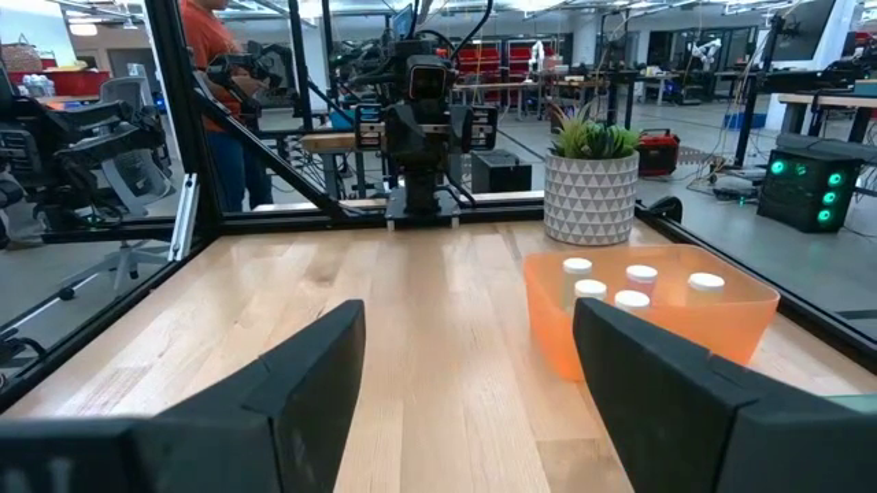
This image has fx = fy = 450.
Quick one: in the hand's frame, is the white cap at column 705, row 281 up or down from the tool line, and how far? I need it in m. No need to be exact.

down by 0.11

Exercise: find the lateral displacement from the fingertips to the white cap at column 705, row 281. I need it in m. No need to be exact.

right by 0.23

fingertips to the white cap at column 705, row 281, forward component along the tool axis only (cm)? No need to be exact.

26

